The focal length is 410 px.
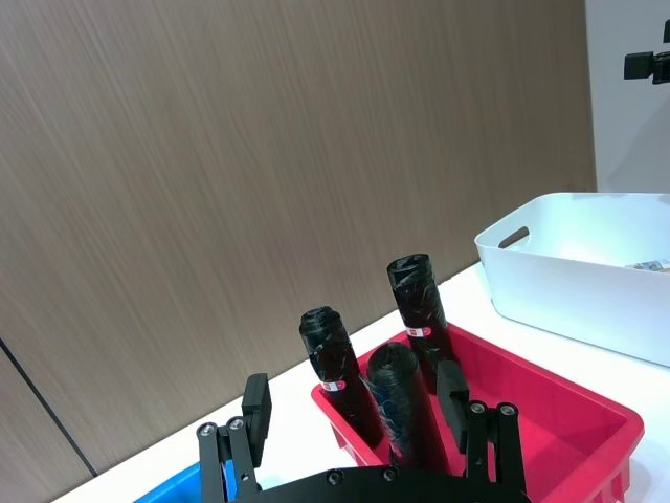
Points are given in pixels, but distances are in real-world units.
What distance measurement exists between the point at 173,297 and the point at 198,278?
3.8cm

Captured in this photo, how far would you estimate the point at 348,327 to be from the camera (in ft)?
2.105

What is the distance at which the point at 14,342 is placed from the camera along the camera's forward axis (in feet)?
1.480

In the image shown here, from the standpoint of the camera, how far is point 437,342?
443 millimetres

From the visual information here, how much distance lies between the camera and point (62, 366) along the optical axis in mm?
475

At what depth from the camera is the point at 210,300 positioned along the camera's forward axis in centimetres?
53.9

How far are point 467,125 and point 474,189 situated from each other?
0.352 feet

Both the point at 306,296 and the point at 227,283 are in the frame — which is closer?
the point at 227,283

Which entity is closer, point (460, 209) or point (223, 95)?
point (223, 95)

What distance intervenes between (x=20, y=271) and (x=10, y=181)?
0.097m

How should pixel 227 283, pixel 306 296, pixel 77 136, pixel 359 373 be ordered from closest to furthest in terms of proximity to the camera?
pixel 359 373
pixel 77 136
pixel 227 283
pixel 306 296

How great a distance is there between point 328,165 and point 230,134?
0.454ft

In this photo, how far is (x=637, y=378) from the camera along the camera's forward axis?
412 mm

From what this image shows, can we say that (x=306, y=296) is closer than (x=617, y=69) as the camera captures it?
Yes

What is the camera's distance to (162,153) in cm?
48.8

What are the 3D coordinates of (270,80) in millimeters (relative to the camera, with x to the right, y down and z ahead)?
(-85, -211, 526)

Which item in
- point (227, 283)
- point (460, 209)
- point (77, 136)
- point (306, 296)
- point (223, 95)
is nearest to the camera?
point (77, 136)

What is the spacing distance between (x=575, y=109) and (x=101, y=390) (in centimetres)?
90.2

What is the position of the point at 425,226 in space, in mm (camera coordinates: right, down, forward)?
(144, -30, 672)

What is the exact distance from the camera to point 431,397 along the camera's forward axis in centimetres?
46.7

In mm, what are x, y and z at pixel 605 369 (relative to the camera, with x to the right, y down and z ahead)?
(285, 132, 434)

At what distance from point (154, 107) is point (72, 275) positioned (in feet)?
0.701

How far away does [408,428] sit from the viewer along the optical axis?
29.2 cm
